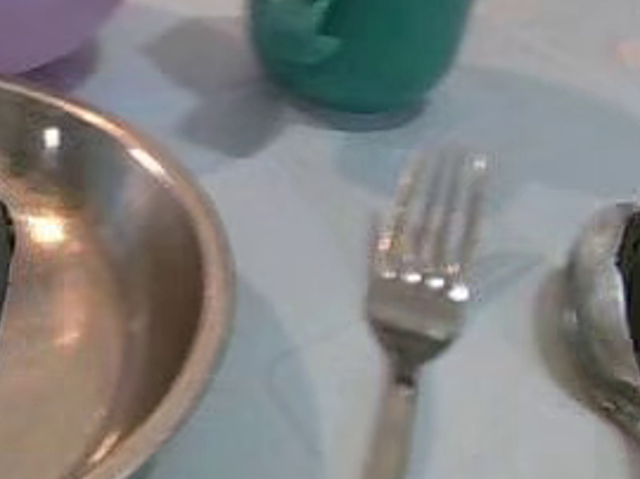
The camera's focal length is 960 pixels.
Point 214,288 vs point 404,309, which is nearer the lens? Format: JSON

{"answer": "point 214,288"}

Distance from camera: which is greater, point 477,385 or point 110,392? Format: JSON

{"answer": "point 477,385"}

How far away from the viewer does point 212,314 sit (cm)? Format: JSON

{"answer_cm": 18.2}

